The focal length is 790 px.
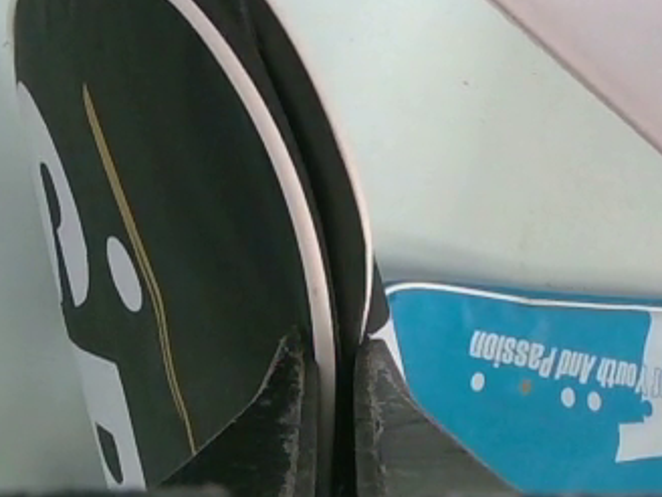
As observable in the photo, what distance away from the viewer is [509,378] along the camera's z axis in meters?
0.455

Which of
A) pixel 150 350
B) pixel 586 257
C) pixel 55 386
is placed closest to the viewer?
pixel 150 350

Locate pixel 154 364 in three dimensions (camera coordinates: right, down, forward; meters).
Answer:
(-0.043, 0.028, 0.193)

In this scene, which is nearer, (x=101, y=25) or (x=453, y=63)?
(x=101, y=25)

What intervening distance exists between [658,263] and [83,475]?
41.2 centimetres

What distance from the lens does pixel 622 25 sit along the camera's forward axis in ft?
1.538

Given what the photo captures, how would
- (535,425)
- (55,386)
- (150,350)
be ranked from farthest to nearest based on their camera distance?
1. (535,425)
2. (55,386)
3. (150,350)

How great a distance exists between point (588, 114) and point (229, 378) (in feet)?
1.394

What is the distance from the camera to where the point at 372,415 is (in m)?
0.102

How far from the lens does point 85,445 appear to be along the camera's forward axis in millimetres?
335

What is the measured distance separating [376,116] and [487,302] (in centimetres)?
12.1

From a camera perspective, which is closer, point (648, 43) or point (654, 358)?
point (648, 43)

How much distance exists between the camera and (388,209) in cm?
42.6

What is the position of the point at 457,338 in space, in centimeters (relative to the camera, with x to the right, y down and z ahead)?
(7.0, 4.9, 43.2)

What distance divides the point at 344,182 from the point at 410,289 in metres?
0.289

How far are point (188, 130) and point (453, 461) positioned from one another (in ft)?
0.278

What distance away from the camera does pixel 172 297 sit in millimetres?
173

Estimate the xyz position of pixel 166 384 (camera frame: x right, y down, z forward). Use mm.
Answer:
(-39, 32, 187)

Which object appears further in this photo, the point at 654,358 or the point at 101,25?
the point at 654,358

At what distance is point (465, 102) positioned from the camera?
46.0cm

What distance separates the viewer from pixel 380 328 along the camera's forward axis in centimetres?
13.3

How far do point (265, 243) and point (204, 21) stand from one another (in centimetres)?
3.8

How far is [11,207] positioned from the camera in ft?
1.058
